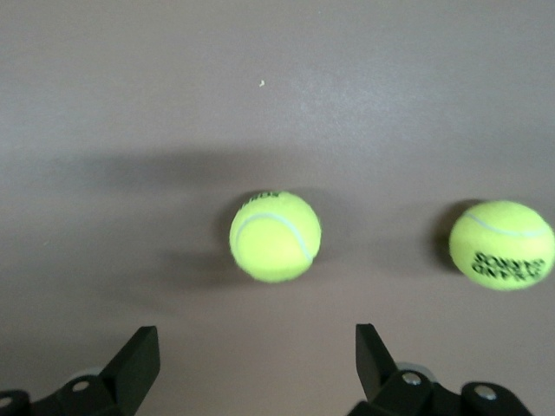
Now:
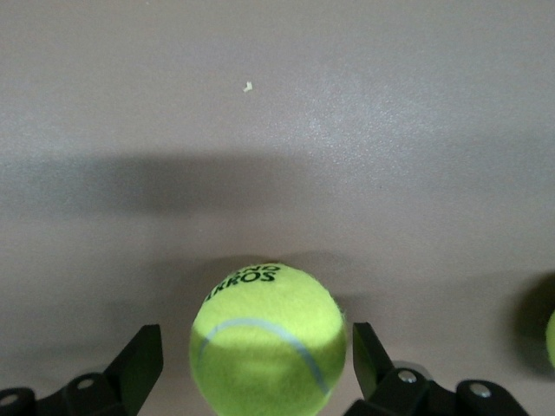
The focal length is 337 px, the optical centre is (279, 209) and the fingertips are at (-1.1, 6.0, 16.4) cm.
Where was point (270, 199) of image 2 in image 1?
[276, 156]
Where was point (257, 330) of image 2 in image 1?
[269, 218]
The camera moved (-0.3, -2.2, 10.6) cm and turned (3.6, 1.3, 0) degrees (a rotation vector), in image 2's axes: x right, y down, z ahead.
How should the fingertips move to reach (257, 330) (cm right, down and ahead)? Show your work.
In image 1: (269, 218)
Lens distortion: small
With the camera's turn undone = (269, 218) rotated by (-3.6, -1.3, 0) degrees = (261, 239)
Shift in y = 239 - 330 = -91 px
Pixels from centre = 239 - 209 = 30 px
Depth = (focal length * move down - pixels from centre * move ahead) / shift = (337 * (-2.2) - 30 * 10.6) / (-91) = (-741.4 - 318) / (-91) = -1059.4 / (-91) = 11.6 cm
Right of the camera = (x - centre x) * depth / focal length = (257 - 279) * 11.6 / 337 = -0.8 cm
Down from the camera = (y - centre y) * depth / focal length = (330 - 209) * 11.6 / 337 = 4.2 cm
Offset = (right, down, depth) - fingertips = (-0.8, 4.2, 11.6) - (-1.1, 6.0, 16.4) = (0.3, -1.8, -4.8) cm
Would the fingertips close on that exact spot? no
